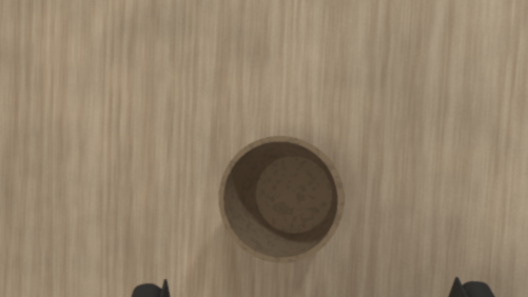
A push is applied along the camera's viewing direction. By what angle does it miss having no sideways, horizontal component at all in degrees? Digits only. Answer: 14
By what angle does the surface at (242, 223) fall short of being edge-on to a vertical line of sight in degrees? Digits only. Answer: 6
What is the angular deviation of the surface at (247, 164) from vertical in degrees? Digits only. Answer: 7
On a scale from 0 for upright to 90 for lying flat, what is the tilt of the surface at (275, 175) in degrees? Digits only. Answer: 90
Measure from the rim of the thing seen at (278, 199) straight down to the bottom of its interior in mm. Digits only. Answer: 32
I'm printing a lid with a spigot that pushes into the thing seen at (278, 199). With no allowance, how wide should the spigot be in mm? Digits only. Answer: 45
